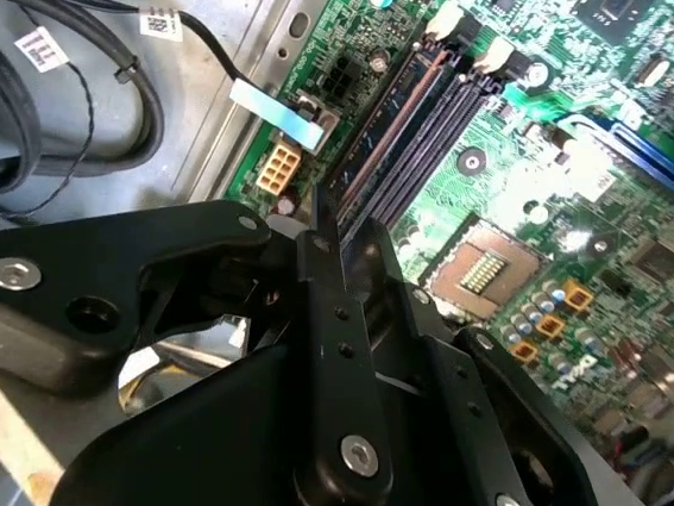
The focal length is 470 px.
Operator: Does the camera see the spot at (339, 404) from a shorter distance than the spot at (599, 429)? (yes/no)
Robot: yes
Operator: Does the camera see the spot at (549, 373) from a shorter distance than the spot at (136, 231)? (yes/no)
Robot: no
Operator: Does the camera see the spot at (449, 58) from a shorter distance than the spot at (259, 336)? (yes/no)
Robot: no
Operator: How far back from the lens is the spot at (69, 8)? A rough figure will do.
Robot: 151 mm
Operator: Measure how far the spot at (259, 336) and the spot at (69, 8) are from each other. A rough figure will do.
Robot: 130 mm
